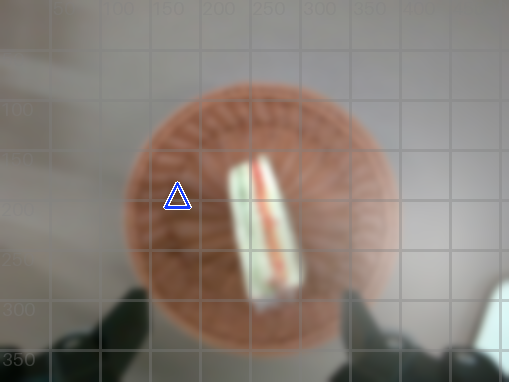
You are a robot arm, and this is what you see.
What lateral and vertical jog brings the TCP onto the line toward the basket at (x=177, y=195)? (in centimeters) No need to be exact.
left 10 centimeters, up 1 centimeter
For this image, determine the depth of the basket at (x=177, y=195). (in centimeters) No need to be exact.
approximately 39 centimeters
